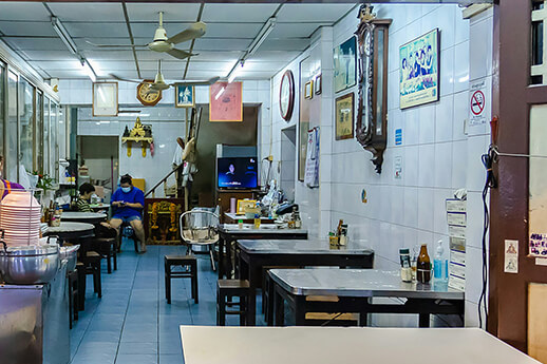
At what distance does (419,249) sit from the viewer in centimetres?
417

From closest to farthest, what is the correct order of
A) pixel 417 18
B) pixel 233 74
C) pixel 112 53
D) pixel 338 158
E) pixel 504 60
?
pixel 504 60
pixel 417 18
pixel 338 158
pixel 112 53
pixel 233 74

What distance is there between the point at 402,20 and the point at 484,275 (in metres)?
2.34

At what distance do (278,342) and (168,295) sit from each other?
4567 millimetres

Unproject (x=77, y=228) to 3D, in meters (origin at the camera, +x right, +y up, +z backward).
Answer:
(-2.11, -0.50, -6.15)

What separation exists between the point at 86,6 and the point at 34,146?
3.83 metres

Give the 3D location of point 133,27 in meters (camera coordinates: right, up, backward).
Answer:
(-1.66, 1.81, -6.90)

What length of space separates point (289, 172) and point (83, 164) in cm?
729

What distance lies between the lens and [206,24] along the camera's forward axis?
21.7 ft

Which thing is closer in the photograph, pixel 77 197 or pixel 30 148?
pixel 30 148

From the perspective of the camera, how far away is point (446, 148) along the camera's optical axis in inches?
161

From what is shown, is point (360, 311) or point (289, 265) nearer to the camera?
point (360, 311)

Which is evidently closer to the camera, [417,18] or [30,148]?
[417,18]

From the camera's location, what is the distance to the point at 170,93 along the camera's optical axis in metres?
12.9

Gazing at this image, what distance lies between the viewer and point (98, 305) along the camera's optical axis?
268 inches

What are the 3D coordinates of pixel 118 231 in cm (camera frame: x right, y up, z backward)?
(-262, -84, -979)

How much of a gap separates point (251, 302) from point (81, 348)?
1574 mm

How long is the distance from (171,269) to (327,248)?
3.01 m

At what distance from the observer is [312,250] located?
508 cm

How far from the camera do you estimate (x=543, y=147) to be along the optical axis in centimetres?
294

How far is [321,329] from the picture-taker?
3009 mm

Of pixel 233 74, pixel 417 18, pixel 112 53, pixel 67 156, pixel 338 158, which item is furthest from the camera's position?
pixel 67 156

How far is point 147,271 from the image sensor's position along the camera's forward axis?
919 centimetres
